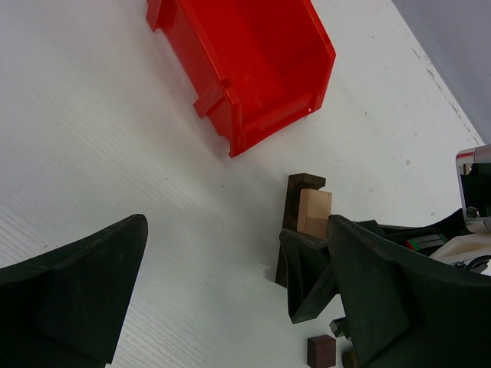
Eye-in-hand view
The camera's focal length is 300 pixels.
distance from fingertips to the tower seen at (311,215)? about 16.5 centimetres
